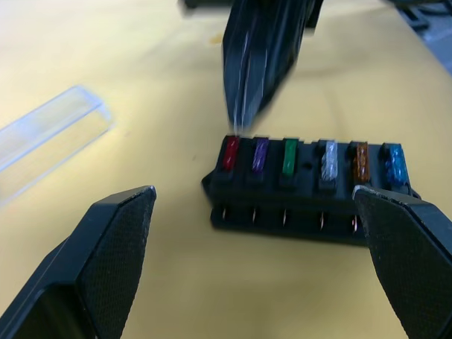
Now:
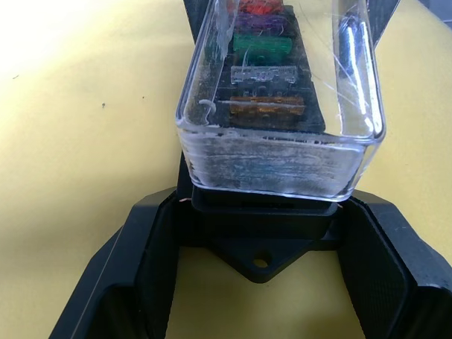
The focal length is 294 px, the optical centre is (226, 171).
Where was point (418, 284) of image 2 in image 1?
on the gripper
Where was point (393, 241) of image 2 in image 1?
on the gripper
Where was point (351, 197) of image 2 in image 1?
on the gripper
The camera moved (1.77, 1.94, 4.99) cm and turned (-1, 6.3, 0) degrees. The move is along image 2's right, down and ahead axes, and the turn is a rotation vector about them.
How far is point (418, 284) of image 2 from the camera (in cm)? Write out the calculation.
Match in image 1: it moves with the camera, so can't triangulate
Depth ≈ 5.5 cm
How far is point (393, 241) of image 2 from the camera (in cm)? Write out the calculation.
Match in image 1: it moves with the camera, so can't triangulate
Depth ≈ 6.4 cm
